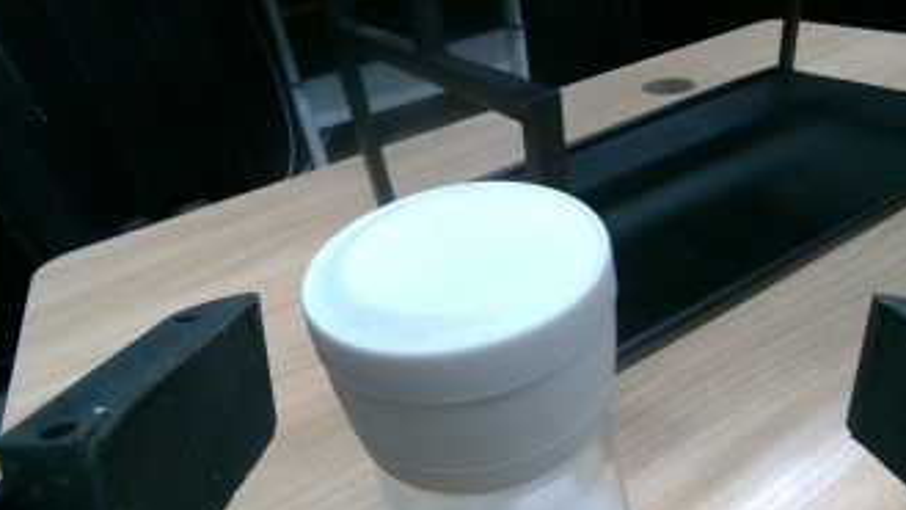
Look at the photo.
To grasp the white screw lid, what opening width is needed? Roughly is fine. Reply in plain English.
I'd say 0.05 metres.

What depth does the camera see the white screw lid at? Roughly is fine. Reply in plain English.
Depth: 0.10 metres.

